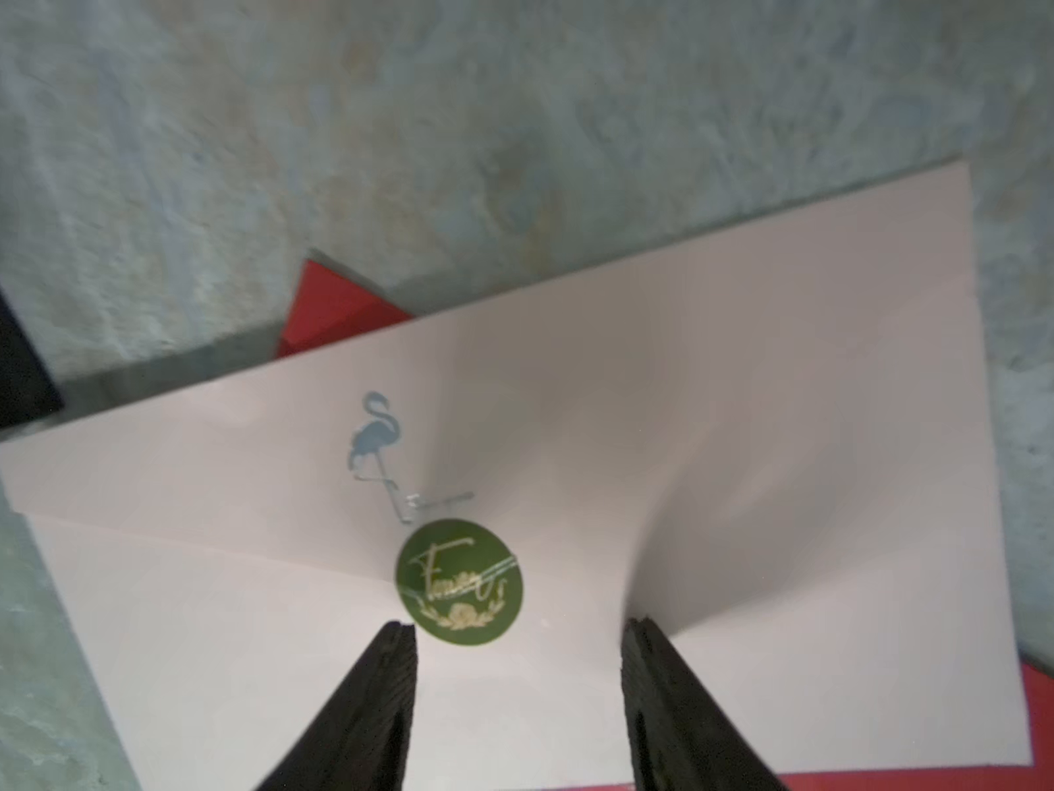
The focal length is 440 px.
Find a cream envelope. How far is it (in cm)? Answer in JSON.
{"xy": [707, 421], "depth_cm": 9.5}
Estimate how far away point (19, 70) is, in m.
0.099
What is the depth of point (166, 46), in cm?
9.3
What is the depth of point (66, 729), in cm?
15.8
